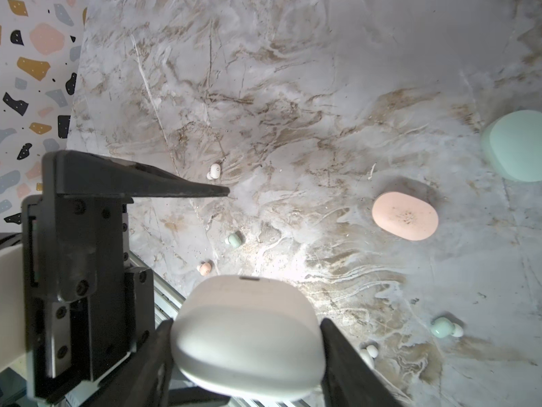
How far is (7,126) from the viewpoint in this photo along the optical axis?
0.438 meters

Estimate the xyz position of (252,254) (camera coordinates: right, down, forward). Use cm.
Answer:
(-3.1, 7.2, 34.4)

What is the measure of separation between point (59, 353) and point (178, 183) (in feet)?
0.358

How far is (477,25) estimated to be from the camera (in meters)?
0.241

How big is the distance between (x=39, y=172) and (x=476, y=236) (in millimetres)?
852

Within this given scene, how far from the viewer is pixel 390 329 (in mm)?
289

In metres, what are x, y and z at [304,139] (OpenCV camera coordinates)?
(0.041, -0.079, 0.304)

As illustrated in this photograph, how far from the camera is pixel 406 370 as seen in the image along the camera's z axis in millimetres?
287

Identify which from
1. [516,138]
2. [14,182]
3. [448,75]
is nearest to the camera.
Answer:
[516,138]

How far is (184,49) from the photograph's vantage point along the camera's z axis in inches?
13.97

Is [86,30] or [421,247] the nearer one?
[421,247]

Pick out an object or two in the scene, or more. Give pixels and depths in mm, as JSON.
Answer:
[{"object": "white charging case", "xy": [249, 337], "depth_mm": 78}]

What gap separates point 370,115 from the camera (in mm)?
277

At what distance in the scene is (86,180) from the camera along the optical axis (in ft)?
0.324

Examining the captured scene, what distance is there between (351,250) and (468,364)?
0.506ft

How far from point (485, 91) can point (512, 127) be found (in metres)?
0.047

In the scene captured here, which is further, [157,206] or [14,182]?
[14,182]

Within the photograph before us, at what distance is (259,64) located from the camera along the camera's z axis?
316 millimetres
